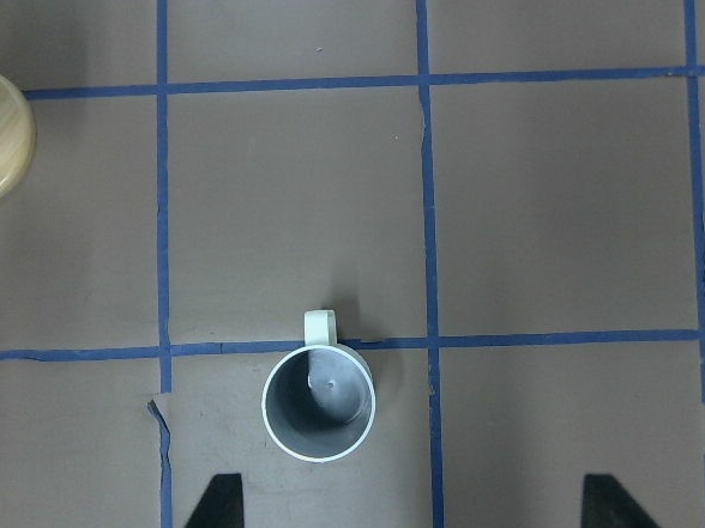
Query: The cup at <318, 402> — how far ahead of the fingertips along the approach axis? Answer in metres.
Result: 0.328 m
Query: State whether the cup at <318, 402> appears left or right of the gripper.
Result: left
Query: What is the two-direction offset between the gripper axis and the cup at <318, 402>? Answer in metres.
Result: left 0.057 m, down 0.082 m
